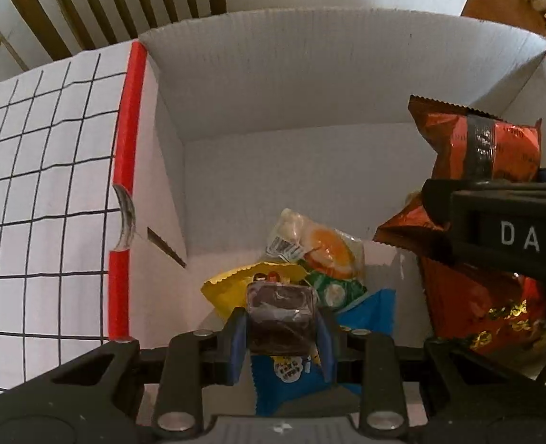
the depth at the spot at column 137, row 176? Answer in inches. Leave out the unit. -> 5.9
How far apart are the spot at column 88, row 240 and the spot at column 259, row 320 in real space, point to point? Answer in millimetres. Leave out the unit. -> 174
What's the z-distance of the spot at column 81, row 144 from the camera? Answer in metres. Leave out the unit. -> 0.271
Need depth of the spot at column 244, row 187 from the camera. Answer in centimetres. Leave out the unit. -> 25.1
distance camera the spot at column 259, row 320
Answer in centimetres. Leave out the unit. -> 13.3
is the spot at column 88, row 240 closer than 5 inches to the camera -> No
